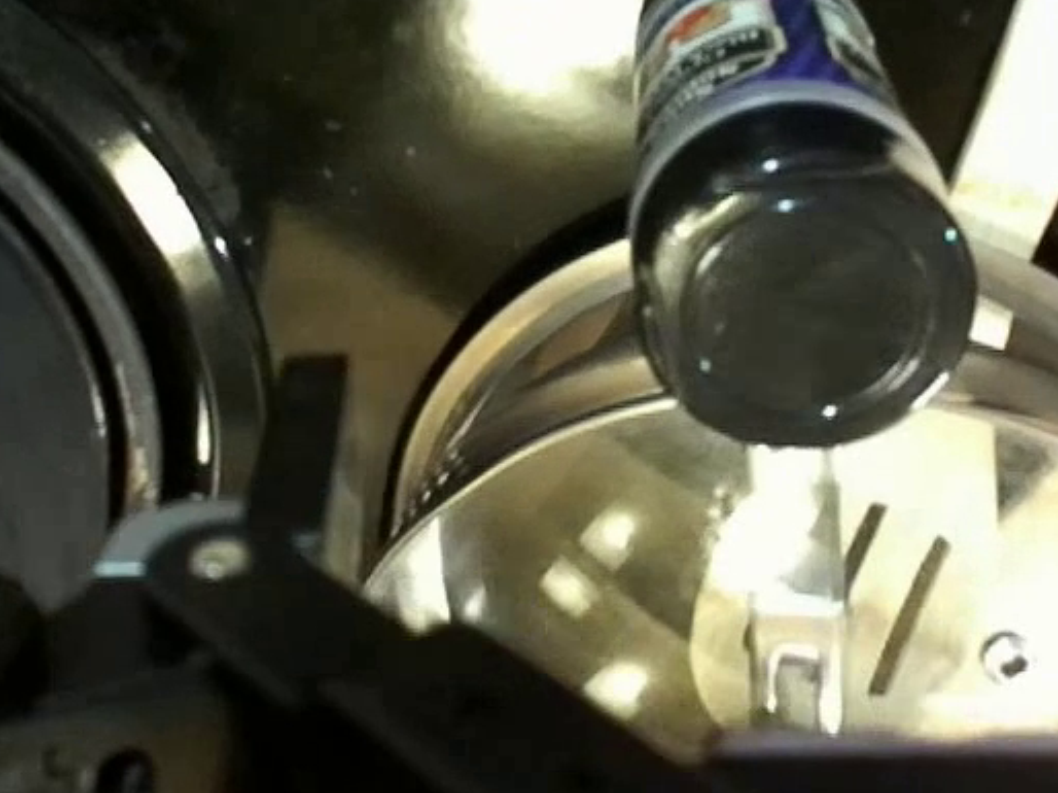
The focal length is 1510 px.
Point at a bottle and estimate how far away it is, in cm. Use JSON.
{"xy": [805, 268], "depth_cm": 19.1}
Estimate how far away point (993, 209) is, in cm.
29.5
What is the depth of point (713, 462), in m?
0.330
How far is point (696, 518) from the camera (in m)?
0.337
